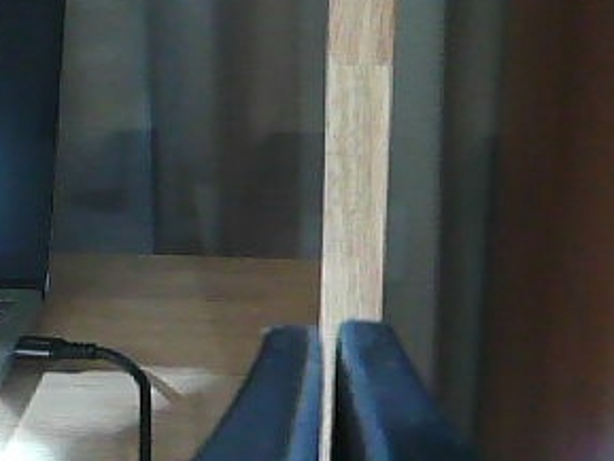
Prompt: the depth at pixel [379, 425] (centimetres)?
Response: 9.1 cm

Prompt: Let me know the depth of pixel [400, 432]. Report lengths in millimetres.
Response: 90 mm

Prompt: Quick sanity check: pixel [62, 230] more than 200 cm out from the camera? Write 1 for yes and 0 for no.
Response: 0

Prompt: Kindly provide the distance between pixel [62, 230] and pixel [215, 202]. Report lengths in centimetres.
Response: 9.8 cm

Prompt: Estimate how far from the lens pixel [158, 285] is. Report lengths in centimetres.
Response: 59.2 cm

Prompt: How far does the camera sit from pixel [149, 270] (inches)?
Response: 24.0 in

